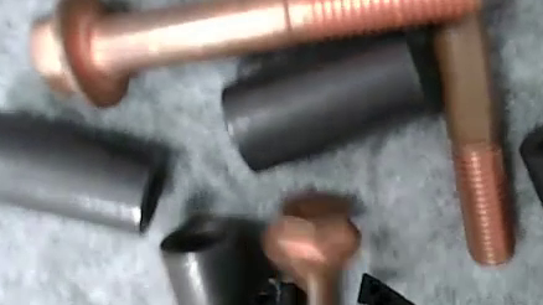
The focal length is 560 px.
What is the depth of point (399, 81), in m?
0.098
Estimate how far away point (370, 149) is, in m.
0.118
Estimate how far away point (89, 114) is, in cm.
11.6
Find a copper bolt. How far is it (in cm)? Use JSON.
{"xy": [88, 50], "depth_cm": 10.3}
